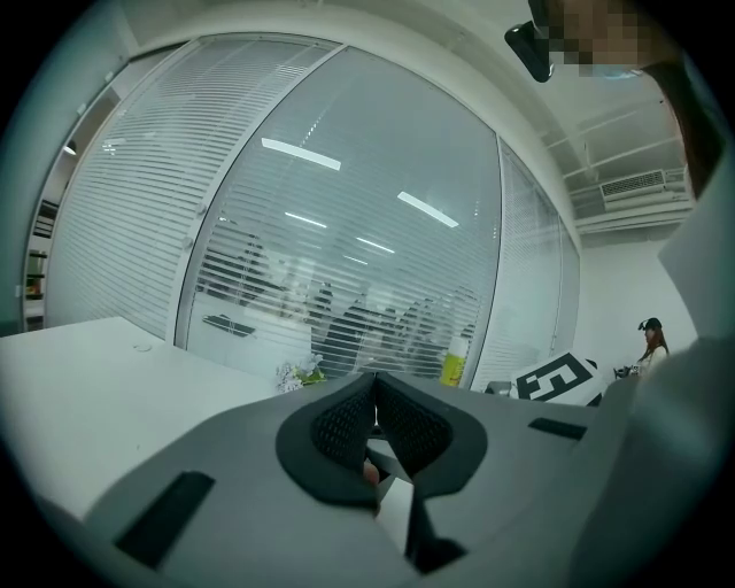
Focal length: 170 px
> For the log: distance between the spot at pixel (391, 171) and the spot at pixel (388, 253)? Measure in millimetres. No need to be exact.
288 millimetres
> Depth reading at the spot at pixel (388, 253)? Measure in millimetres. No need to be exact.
510 millimetres
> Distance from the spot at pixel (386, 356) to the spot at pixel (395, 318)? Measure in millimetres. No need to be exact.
121 millimetres
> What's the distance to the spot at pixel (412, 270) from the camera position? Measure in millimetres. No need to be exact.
538 millimetres
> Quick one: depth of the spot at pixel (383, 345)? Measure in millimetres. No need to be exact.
509 millimetres
